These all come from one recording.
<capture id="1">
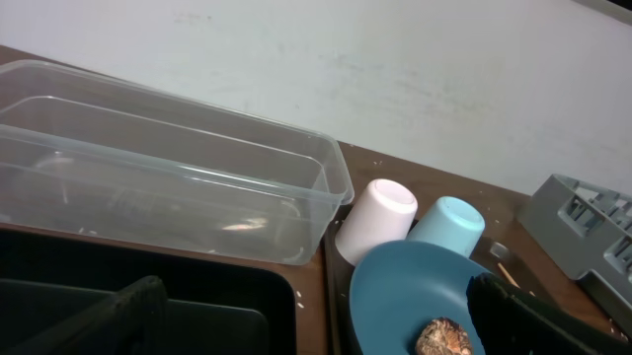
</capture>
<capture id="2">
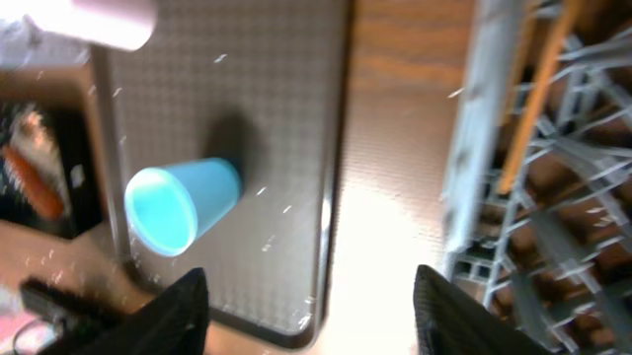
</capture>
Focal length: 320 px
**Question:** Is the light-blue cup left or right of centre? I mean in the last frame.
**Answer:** left

